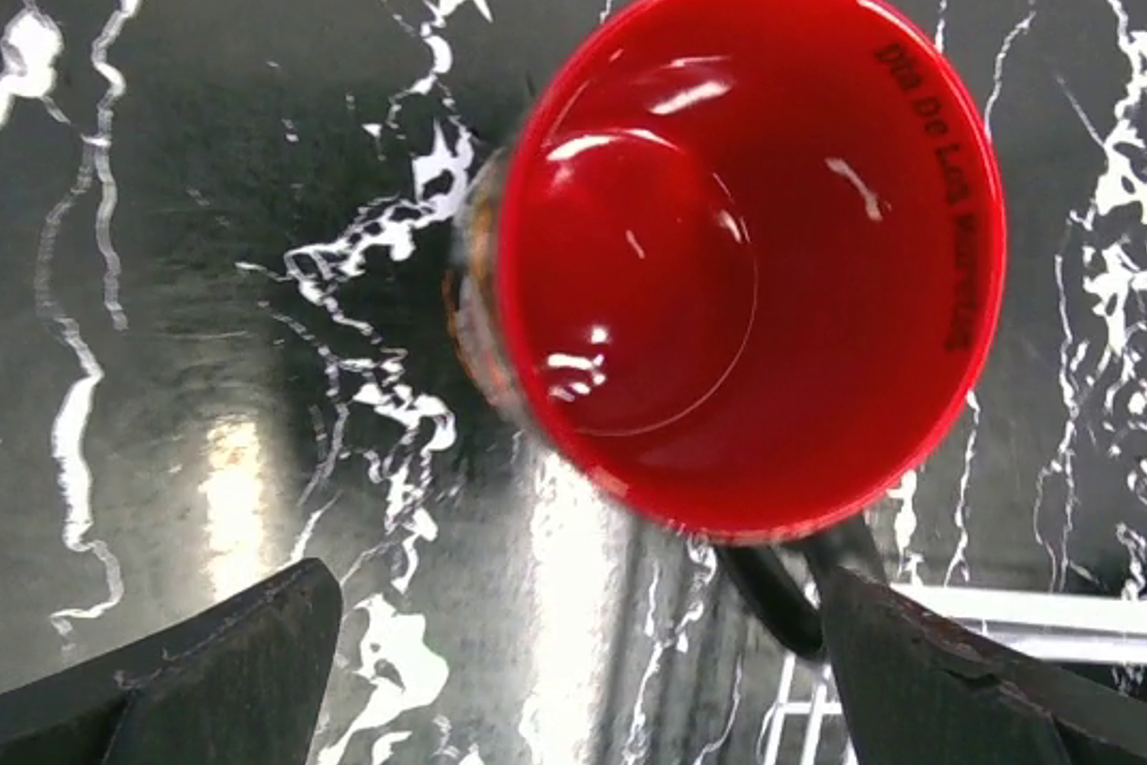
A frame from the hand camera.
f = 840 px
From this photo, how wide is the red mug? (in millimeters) ~101 millimetres.
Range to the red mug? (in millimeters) ~256 millimetres.
